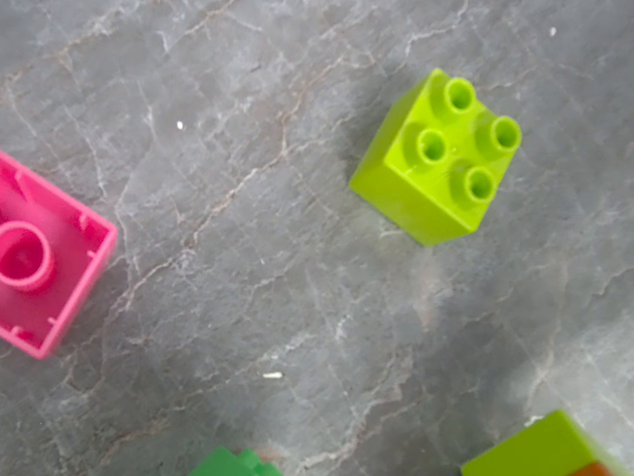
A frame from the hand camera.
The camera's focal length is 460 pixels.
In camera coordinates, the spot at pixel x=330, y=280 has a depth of 14.1cm.
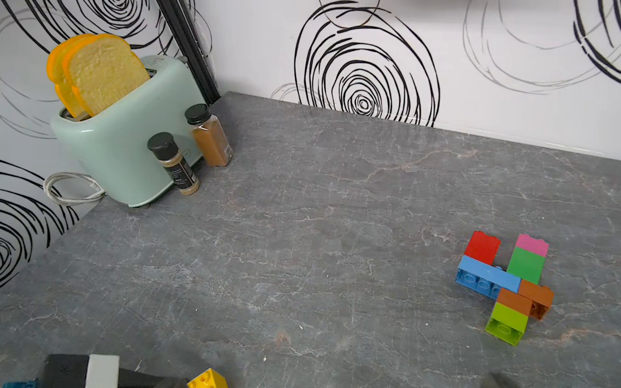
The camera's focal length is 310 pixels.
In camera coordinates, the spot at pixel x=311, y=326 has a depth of 37.5cm.
